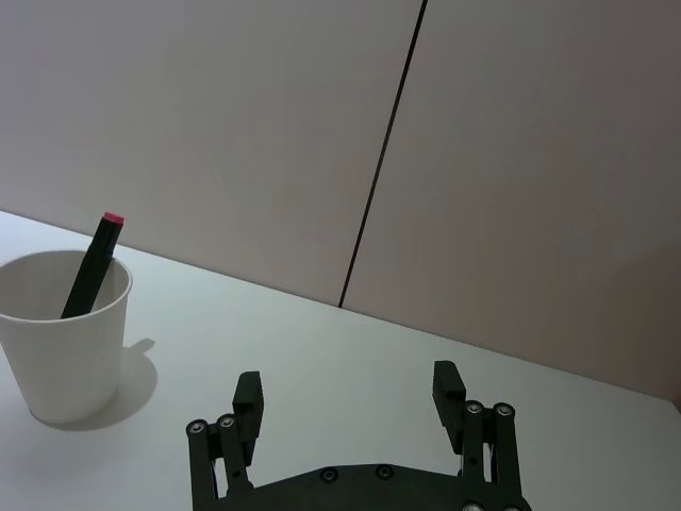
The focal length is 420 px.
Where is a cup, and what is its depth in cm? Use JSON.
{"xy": [65, 361], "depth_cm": 27.8}
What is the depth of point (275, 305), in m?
0.502
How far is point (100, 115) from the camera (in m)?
0.458
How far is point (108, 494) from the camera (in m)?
0.293
